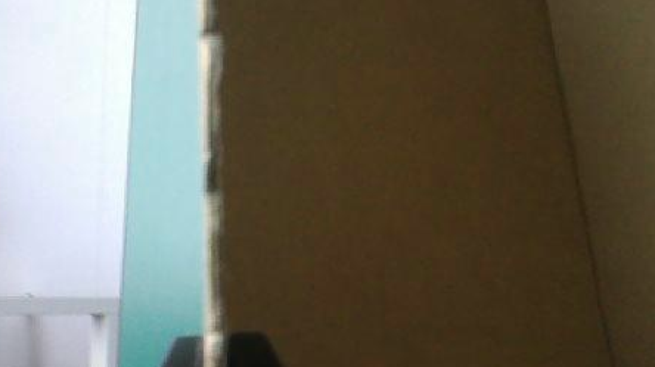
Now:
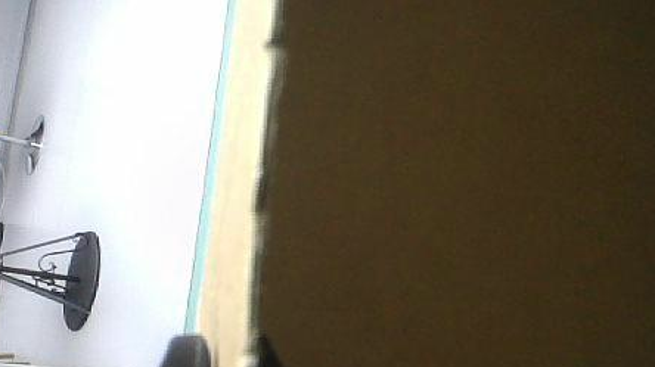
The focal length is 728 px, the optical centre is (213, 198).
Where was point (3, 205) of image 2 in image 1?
out of view
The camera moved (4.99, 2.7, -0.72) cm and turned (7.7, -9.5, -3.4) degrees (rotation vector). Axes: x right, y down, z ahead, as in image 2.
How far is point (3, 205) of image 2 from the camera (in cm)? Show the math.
Same point in image 1: out of view, so can't triangulate
Depth by eye ≈ 422.6 cm
